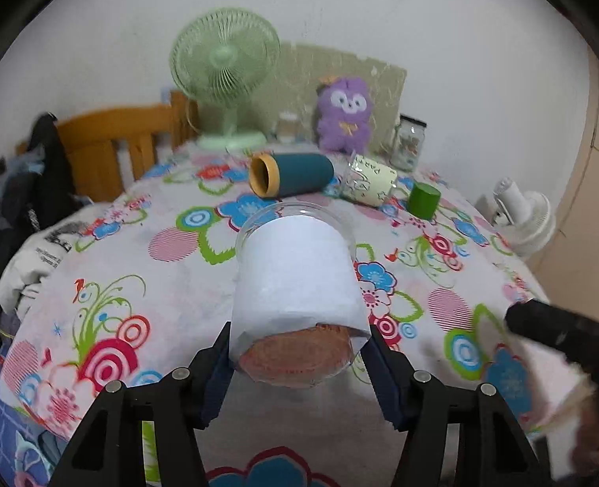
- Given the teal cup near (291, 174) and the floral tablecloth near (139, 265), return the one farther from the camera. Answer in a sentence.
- Comparing the floral tablecloth near (139, 265) and the teal cup near (291, 174), the more distant object is the teal cup.
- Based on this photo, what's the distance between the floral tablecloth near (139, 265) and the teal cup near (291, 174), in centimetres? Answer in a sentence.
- The teal cup near (291, 174) lies at a distance from the floral tablecloth near (139, 265) of about 20.8 centimetres.
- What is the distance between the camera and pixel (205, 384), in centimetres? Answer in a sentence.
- Looking through the camera, pixel (205, 384) is about 6.7 centimetres away.
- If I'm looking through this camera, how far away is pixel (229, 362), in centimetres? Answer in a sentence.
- In this image, the depth of pixel (229, 362) is roughly 8.8 centimetres.
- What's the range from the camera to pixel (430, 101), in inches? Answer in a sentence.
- Pixel (430, 101) has a depth from the camera of 22.0 inches.
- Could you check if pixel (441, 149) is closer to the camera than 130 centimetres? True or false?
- True.
